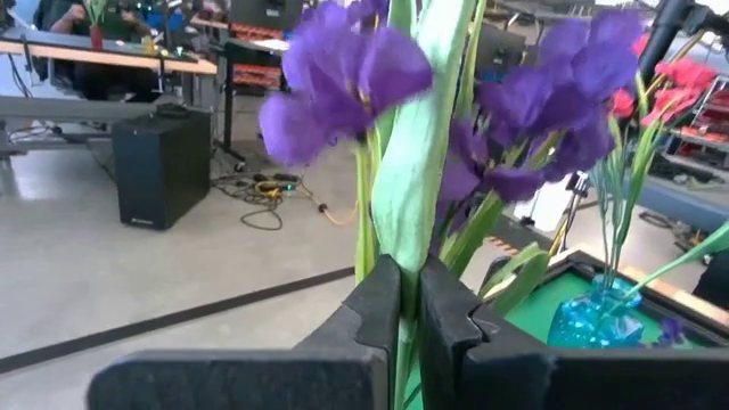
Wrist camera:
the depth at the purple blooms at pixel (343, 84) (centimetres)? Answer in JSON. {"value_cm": 9}
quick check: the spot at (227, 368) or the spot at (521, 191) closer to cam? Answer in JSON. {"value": "spot at (227, 368)"}
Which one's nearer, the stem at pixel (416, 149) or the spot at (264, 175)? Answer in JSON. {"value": "stem at pixel (416, 149)"}
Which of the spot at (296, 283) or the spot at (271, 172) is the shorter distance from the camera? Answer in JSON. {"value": "spot at (296, 283)"}
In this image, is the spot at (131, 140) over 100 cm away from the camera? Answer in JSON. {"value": true}
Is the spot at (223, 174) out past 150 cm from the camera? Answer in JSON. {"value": true}
